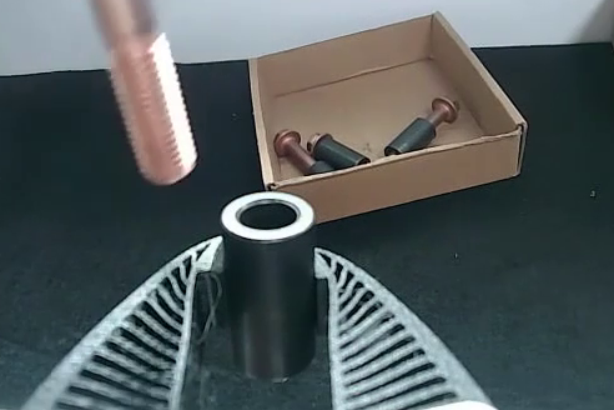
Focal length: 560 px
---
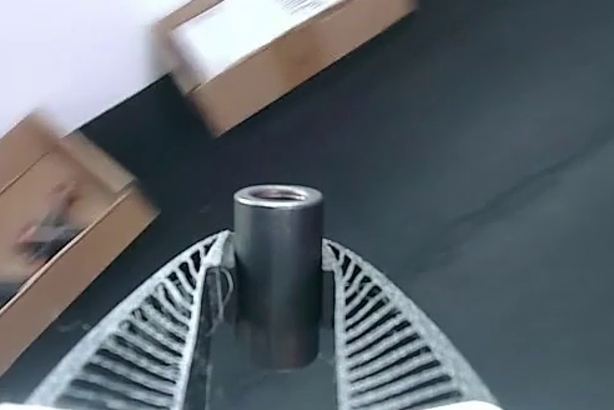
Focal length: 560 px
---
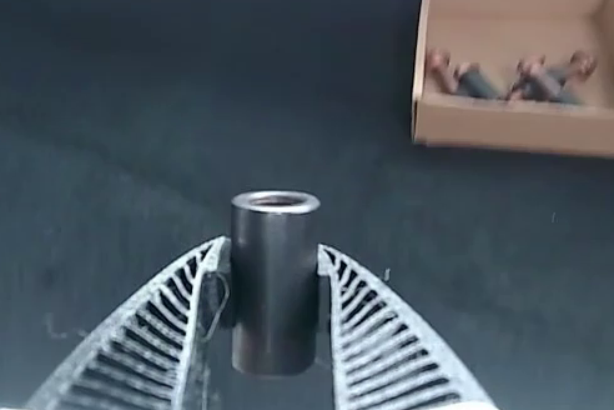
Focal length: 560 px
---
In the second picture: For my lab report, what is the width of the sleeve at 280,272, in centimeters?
1.8cm.

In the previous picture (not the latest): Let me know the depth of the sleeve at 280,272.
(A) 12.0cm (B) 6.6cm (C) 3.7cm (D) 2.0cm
(A) 12.0cm

